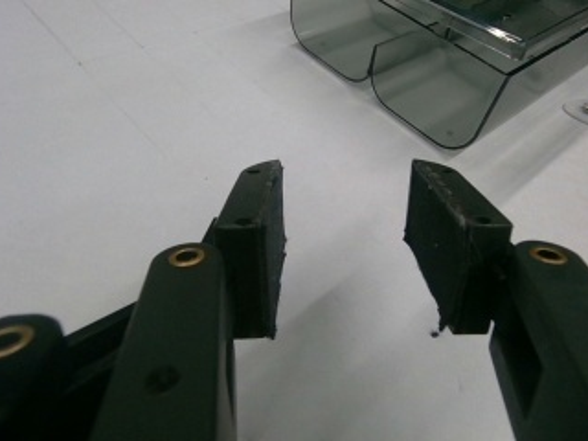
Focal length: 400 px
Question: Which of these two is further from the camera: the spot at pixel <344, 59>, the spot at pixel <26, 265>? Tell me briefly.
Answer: The more distant is the spot at pixel <344, 59>.

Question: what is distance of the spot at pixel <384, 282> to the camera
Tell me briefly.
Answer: That's 13.3 cm.

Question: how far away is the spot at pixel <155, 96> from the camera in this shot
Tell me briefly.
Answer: Roughly 18.2 cm from the viewpoint.

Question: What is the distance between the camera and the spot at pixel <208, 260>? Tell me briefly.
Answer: 7.5 cm.

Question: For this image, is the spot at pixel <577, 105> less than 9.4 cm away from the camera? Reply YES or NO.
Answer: NO.

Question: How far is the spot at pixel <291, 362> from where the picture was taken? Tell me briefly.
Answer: Looks like 11.5 cm.

